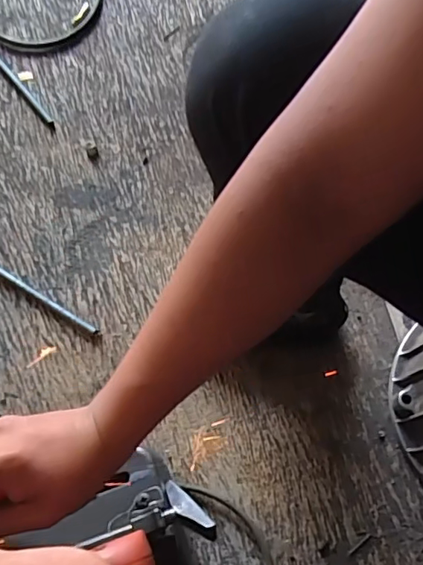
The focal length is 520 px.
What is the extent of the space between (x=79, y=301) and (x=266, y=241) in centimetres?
53.5

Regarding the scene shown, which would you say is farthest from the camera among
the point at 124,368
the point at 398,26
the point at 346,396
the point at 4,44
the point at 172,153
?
the point at 4,44

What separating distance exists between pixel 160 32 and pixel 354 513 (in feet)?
2.780

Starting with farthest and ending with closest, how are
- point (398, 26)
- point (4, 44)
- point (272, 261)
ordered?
point (4, 44) > point (272, 261) > point (398, 26)

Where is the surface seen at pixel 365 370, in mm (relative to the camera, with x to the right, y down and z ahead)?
(215, 124, 704)

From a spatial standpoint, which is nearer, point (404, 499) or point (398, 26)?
point (398, 26)

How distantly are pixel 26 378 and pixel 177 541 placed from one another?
31.1cm

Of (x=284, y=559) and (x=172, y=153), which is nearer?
(x=284, y=559)

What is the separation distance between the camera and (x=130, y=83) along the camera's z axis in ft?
3.024

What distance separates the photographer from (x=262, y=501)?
0.640 meters

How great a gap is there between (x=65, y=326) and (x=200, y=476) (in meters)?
0.285

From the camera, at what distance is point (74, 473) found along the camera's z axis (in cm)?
34.3

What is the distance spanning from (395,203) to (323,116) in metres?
0.056

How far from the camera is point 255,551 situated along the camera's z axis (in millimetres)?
616

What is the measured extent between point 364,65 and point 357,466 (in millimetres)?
551

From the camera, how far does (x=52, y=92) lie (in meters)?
0.916

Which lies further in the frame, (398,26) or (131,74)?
(131,74)

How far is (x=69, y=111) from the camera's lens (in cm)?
90.1

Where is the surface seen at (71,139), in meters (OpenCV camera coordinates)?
(-0.224, -0.226, 0.880)

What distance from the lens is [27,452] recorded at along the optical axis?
1.093ft

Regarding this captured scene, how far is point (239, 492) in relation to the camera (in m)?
0.644

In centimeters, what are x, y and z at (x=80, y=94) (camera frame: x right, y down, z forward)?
(-21.6, -30.8, 91.3)

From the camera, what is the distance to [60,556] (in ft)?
0.865
